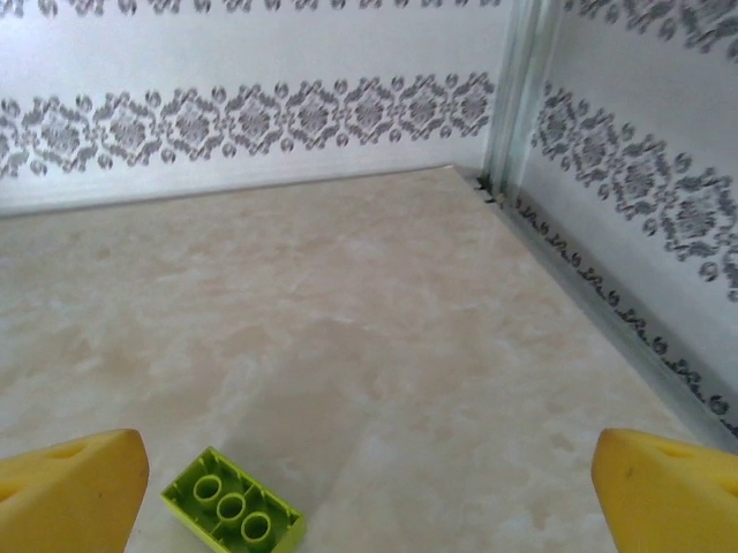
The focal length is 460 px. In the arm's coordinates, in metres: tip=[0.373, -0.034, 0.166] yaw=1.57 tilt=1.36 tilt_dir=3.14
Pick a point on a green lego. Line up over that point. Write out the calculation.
Green lego: at (219, 500)
Where the gripper would land: below the picture
Offset right in the picture ≈ -0.073 m
Offset up in the picture ≈ 0.055 m
Picture right, in the arm's axes = (cos(yaw), sin(yaw)) = (cos(1.57), sin(1.57)) = (0.001, 1.000)
Picture up, in the arm's axes = (-sin(yaw), cos(yaw)) = (-1.000, 0.001)
Move = offset right × picture right + offset up × picture up = -0.073 × (0.001, 1.000) + 0.055 × (-1.000, 0.001) = (-0.055, -0.073) m
Target = tip + move = (0.373, -0.034) + (-0.055, -0.073) = (0.318, -0.107) m
Length of the move = √((-0.055)² + (-0.073)²) = 0.091 m
Lined up already (within 0.02 m)? 0.091 ≥ 0.02, so no
